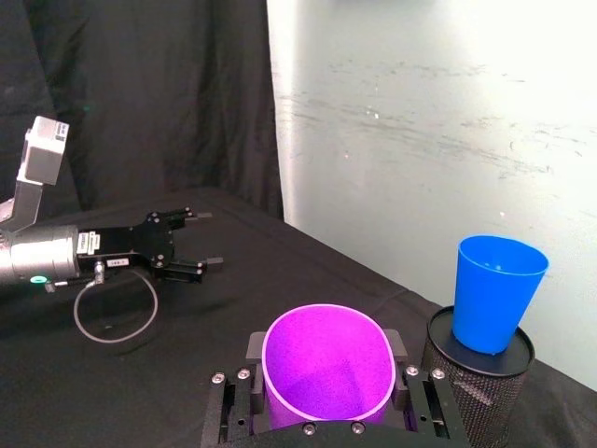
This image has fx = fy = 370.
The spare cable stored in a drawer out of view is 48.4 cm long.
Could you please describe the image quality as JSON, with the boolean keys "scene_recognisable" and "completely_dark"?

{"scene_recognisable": true, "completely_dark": false}

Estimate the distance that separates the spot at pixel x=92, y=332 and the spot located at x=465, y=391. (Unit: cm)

41.5 cm

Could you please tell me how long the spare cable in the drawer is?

The spare cable in the drawer is 48.4 cm long.

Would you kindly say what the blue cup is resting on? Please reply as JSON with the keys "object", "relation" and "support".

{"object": "blue cup", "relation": "on", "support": "black mesh cylinder"}

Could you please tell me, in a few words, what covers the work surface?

A black cloth-like covering.

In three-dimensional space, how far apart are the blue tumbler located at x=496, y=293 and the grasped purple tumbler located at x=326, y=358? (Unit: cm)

16.3 cm

